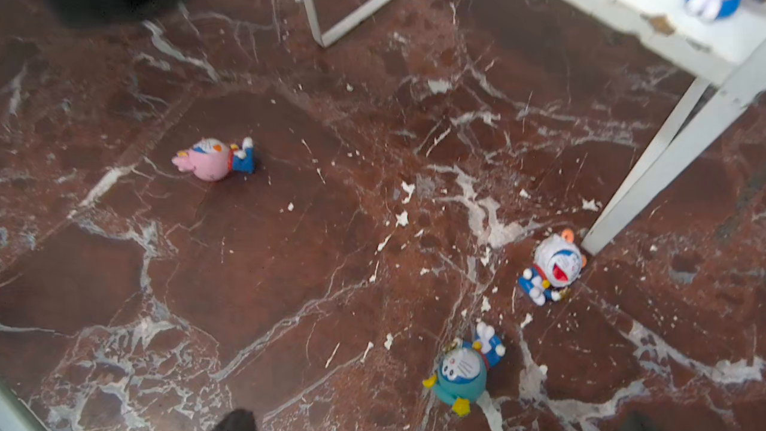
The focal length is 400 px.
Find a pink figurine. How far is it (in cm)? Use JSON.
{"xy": [212, 161], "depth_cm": 28.7}
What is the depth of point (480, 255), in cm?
28.8
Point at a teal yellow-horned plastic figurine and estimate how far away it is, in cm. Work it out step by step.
Position in the image: (459, 376)
Edges: (443, 401), (494, 332)
Size in pixels = sqrt((494 - 443)^2 + (401 - 332)^2) = 86 px
True size ≈ 4.7 cm
Depth = focal length * true size / size in pixels = 400 * 4.7 / 86 = 21.9 cm
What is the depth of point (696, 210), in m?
0.31
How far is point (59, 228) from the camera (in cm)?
28.8
